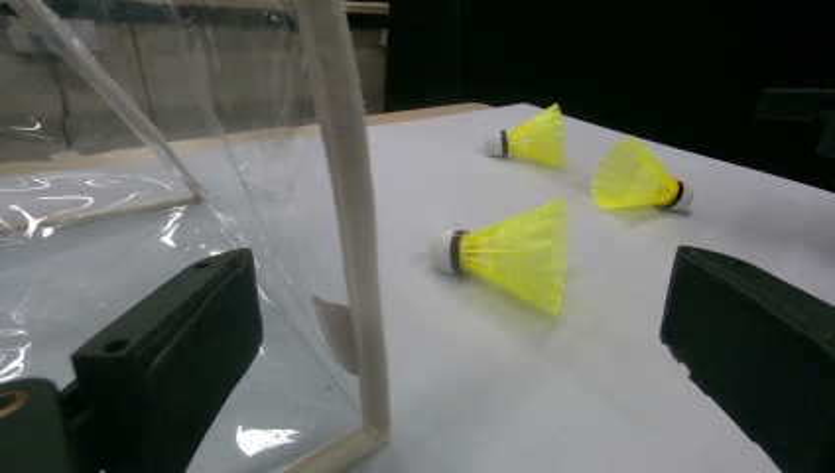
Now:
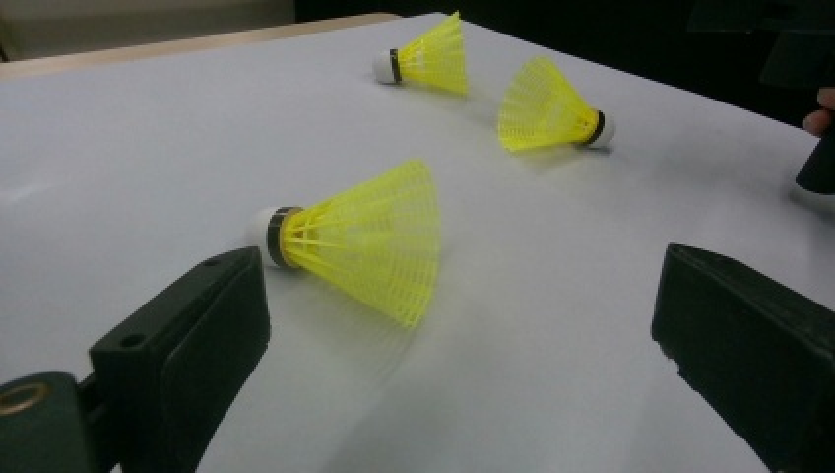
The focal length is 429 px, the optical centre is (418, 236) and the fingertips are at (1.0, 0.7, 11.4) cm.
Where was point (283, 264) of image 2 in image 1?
[458, 270]
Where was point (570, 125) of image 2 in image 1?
[654, 190]
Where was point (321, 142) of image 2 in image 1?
[455, 196]
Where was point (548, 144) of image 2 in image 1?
[635, 206]
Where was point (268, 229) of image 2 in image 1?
[451, 244]
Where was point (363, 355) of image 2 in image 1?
[520, 331]
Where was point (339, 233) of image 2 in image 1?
[502, 248]
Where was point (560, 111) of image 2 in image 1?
[646, 180]
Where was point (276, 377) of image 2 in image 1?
[463, 338]
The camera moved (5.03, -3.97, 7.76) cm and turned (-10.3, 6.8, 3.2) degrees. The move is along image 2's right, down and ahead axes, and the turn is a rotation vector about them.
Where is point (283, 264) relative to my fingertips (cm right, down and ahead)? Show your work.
Same point in image 1: (458, 270)
Lens distortion: small
Corrected for the turn = (458, 270) rotated by (10.3, -6.8, -3.2) degrees = (407, 192)
Parallax in x = 407 − 283 = 124 px
Pixels from centre = 407 − 418 = -11 px
Depth = (focal length × move right − pixels from centre × move ahead) / parallax = (429 × 5.03 − (-11) × 7.76) / 124 = (2157.87 − (-85.36)) / 124 = 2243.23 / 124 = 18.1 cm
Right of the camera = (x − centre x) × depth / focal length = (283 − 418) × 18.1 / 429 = -5.7 cm
Down from the camera = (y − centre y) × depth / focal length = (264 − 236) × 18.1 / 429 = 1.2 cm
Offset = (right, down, depth) − fingertips = (-5.7, 1.2, 18.1) − (1.0, 0.7, 11.4) = (-6.7, 0.5, 6.7) cm
Between the fingers? no
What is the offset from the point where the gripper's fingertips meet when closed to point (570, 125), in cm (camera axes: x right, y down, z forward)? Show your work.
Same point in image 1: (654, 190)
Lens distortion: small, but the parallax is too slight for a reliable depth
Estimated depth ≈ 29.9 cm
Right of the camera = (x − centre x) × depth / focal length = (570 − 418) × 29.9 / 429 = 10.6 cm
Down from the camera = (y − centre y) × depth / focal length = (125 − 236) × 29.9 / 429 = -7.7 cm
Offset = (right, down, depth) − fingertips = (10.6, -7.7, 29.9) − (1.0, 0.7, 11.4) = (9.6, -8.4, 18.5) cm
Between the fingers? no
